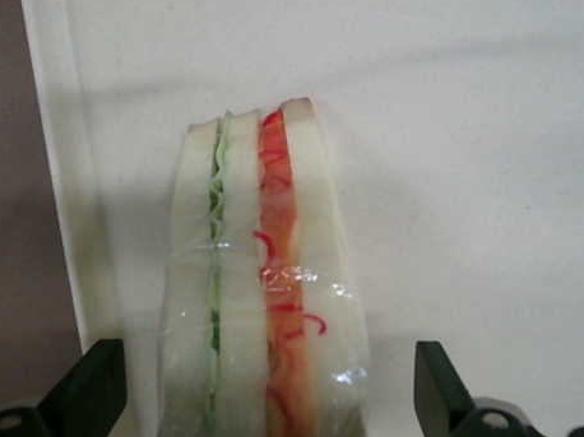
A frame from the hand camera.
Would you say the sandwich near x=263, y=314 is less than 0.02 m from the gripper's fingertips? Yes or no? no
